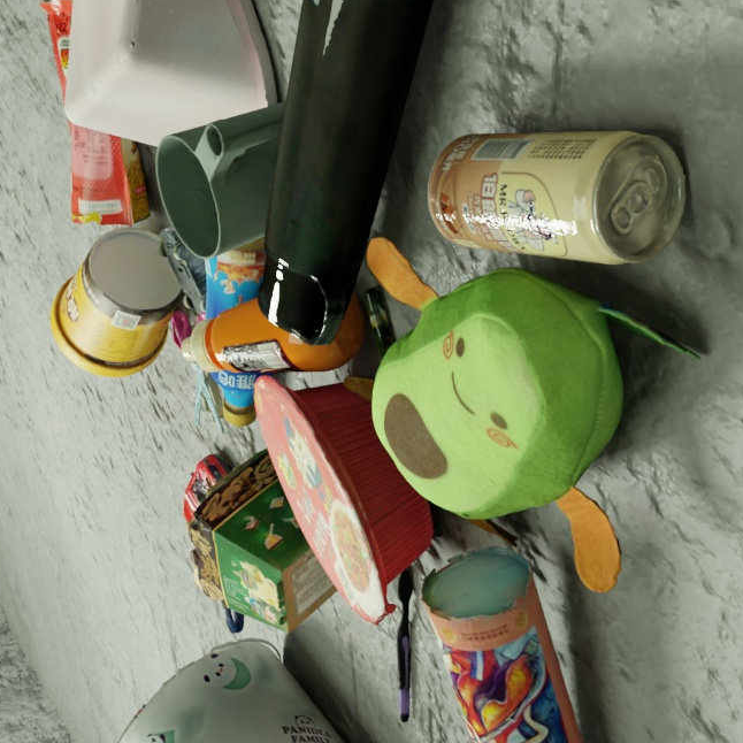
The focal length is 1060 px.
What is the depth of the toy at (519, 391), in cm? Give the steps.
Edge pixels: (372, 239), (611, 588)
Physical size: about 23.2 cm
Apparent size = sqrt((611 - 372)^2 + (588 - 239)^2) = 423 px
Distance from the camera = focal length * physical size / apparent size = 1060 * 23.2 / 423 = 58.1 cm
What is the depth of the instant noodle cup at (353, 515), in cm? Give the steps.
Edge pixels: (257, 378), (393, 610)
Physical size: about 19.3 cm
Apparent size = sqrt((393 - 257)^2 + (610 - 378)^2) = 269 px
Distance from the camera = focal length * physical size / apparent size = 1060 * 19.3 / 269 = 76.1 cm
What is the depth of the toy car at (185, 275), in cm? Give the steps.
Edge pixels: (162, 229), (202, 317)
Physical size: about 8.6 cm
Apparent size = sqrt((202 - 162)^2 + (317 - 229)^2) = 97 px
Distance from the camera = focal length * physical size / apparent size = 1060 * 8.6 / 97 = 94.0 cm
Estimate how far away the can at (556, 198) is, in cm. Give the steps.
Edge pixels: (427, 198), (686, 198)
Physical size: about 12.2 cm
Apparent size = 686 - 427 = 259 px
Distance from the camera = focal length * physical size / apparent size = 1060 * 12.2 / 259 = 49.9 cm
